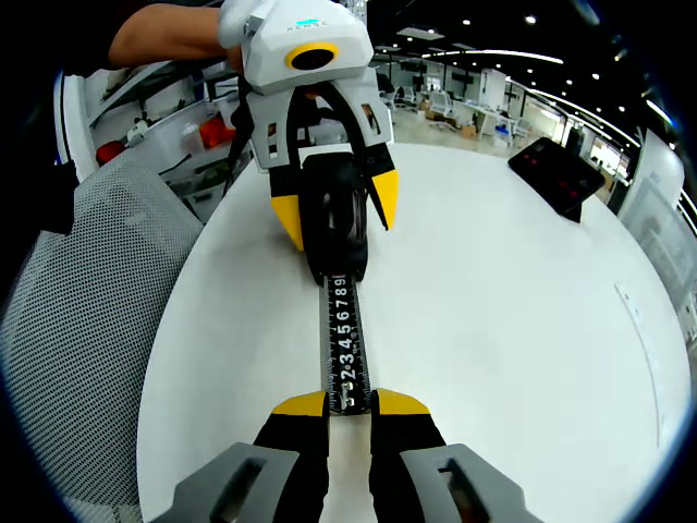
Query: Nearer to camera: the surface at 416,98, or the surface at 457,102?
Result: The surface at 457,102
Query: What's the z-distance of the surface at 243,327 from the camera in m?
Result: About 0.16 metres
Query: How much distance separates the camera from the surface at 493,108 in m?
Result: About 3.10 metres
